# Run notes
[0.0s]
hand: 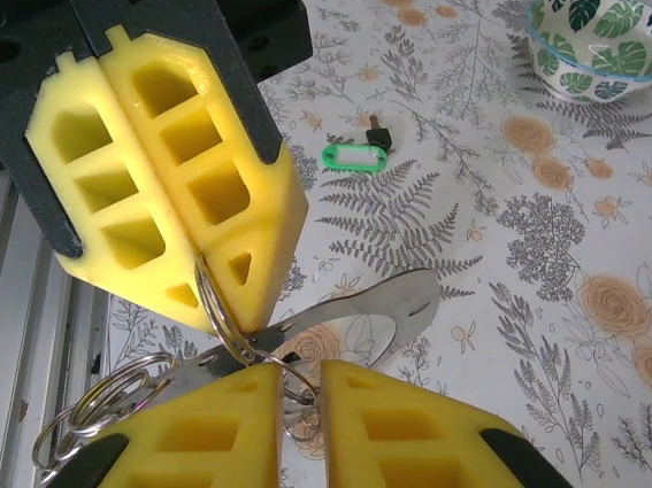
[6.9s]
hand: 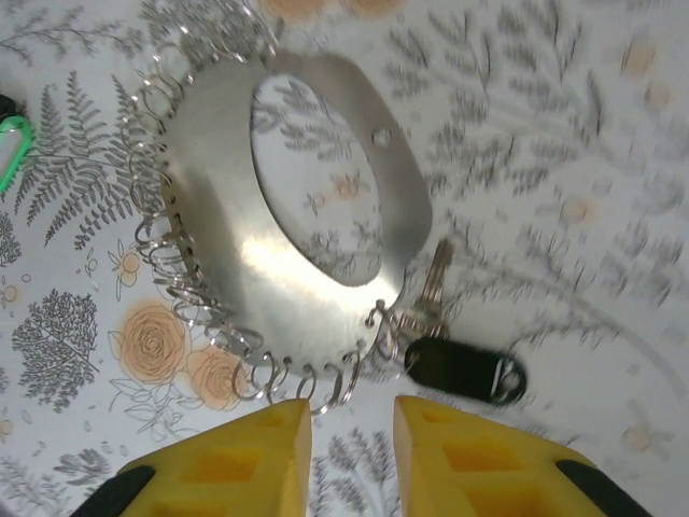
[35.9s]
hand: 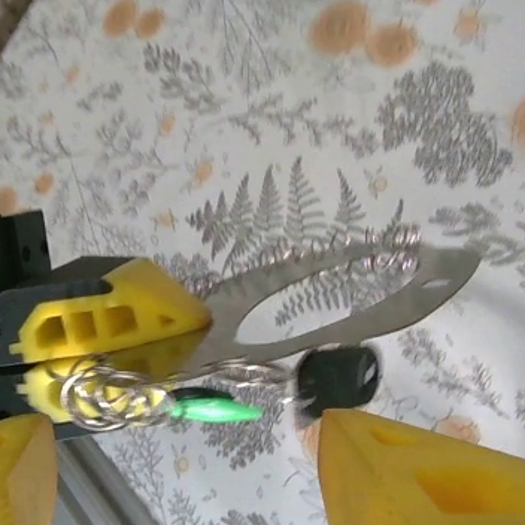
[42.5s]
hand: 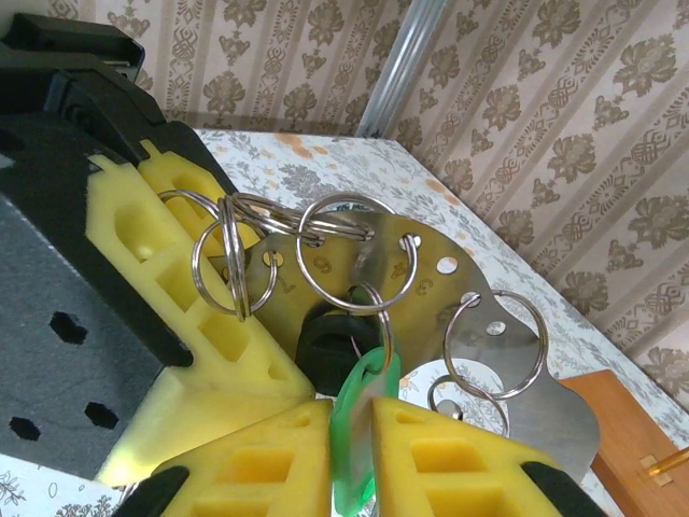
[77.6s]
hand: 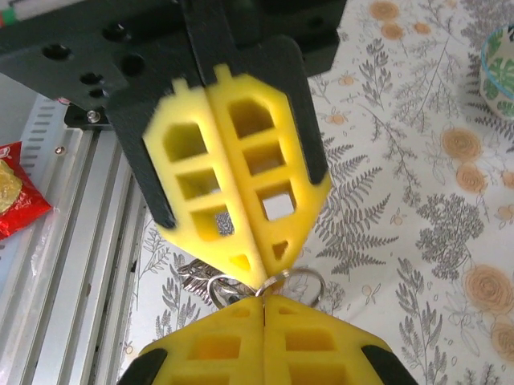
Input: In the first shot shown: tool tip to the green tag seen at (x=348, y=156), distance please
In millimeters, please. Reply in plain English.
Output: Straight-line range from the fingertips to the green tag seen at (x=348, y=156): 256 mm.
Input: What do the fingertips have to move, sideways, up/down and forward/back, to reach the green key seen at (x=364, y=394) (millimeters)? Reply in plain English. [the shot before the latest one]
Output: The gripper-frame move from the fingertips to the green key seen at (x=364, y=394) is 2 mm to the right, 11 mm up and 5 mm back.
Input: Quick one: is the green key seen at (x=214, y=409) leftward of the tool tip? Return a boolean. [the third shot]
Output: false
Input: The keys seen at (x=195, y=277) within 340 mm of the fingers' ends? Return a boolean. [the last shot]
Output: true
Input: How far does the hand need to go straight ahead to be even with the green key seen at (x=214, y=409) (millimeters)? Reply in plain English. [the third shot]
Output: Ignoring sideways offset, the green key seen at (x=214, y=409) is ahead of the fingertips along the tool axis by 73 mm.
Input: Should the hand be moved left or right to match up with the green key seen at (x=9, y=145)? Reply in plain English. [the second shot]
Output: Aligning the TCP with the green key seen at (x=9, y=145) requires a shift to the left.
